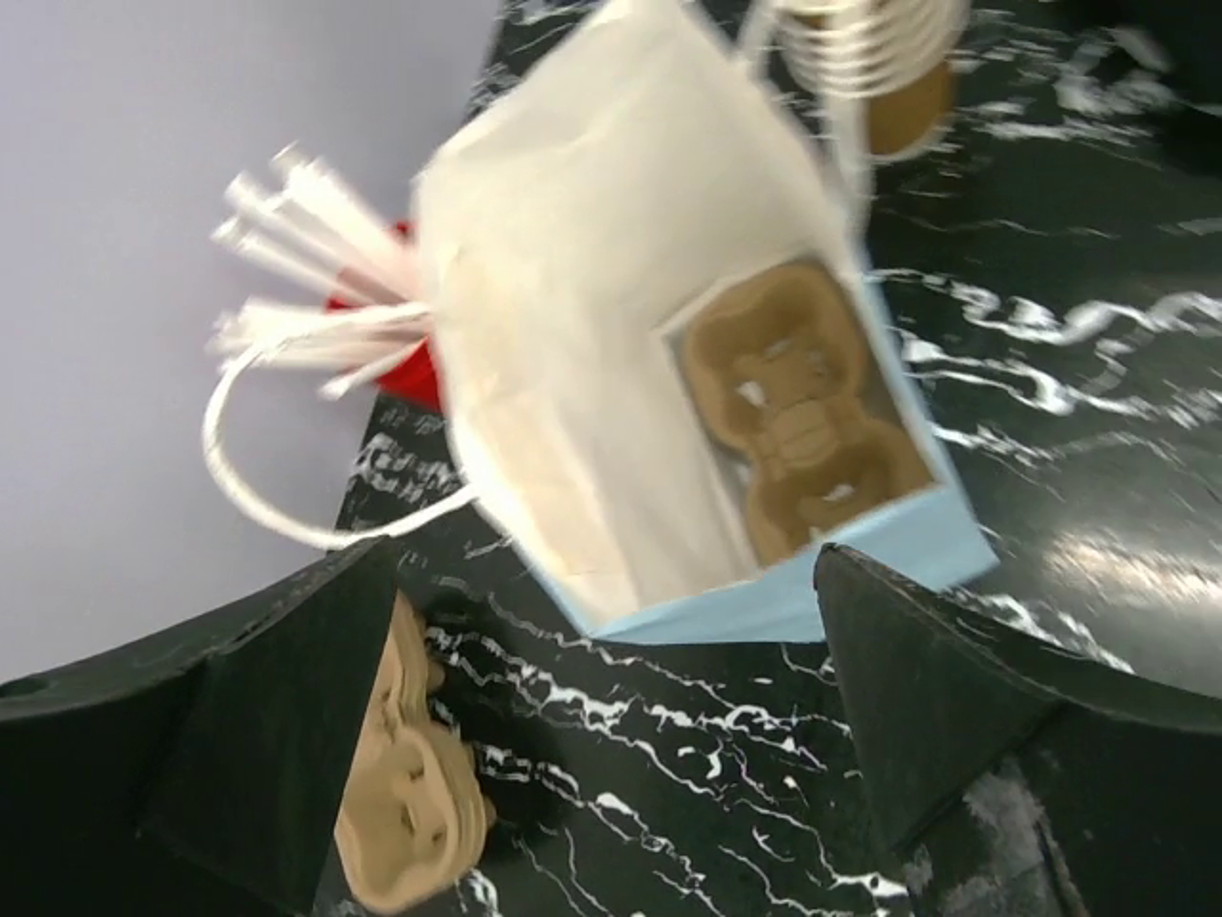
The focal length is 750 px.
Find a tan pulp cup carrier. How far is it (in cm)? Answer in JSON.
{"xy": [783, 335], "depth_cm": 48.7}
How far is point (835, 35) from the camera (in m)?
0.362
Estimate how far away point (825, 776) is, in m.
0.431
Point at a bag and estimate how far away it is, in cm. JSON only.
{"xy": [680, 400], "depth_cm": 45.6}
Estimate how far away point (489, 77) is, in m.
0.684
